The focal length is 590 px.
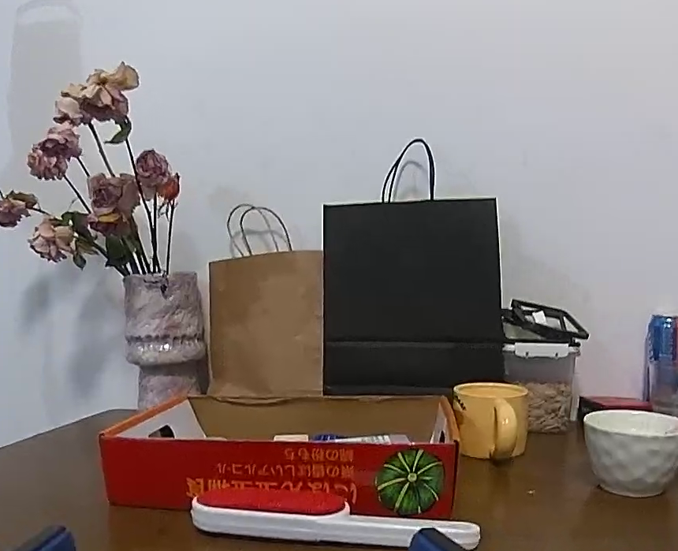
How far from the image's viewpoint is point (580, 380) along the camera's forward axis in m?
0.857

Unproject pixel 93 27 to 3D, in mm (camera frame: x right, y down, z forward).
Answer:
(-471, -533, 1061)

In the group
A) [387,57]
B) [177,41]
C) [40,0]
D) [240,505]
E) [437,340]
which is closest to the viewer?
[240,505]

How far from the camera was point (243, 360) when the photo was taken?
0.905 metres

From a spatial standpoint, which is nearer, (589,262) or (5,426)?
(589,262)

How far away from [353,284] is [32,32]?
36.28 inches

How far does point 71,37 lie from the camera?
1073mm

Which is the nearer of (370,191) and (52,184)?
(370,191)

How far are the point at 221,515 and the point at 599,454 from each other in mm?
361

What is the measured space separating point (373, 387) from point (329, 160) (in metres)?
0.374

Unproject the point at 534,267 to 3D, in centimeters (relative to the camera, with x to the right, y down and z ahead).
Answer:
(30.1, -2.2, 87.6)

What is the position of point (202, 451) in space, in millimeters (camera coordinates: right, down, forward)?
(-117, 151, 481)

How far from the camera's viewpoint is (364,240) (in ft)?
2.724

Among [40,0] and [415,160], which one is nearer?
[415,160]

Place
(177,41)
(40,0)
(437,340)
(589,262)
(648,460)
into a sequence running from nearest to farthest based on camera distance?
(648,460) < (437,340) < (589,262) < (177,41) < (40,0)

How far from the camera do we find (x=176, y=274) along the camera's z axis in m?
0.901

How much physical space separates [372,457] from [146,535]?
0.198 meters

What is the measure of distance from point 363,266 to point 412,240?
0.080 metres

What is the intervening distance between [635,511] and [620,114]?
2.076 ft

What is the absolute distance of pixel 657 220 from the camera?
831 mm

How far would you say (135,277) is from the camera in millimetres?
889

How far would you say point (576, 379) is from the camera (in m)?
0.858

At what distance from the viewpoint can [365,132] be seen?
936mm
